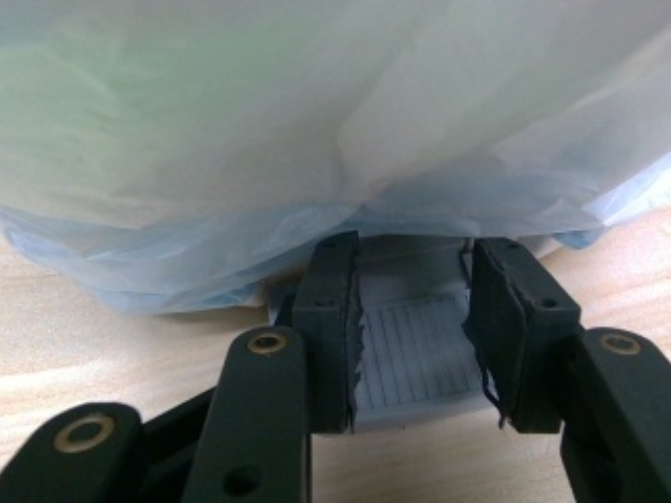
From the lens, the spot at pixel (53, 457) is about 0.054m away.
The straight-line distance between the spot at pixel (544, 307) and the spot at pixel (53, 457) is 0.070m.
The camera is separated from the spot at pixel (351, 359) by 0.082m.
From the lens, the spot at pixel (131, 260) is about 0.092m away.
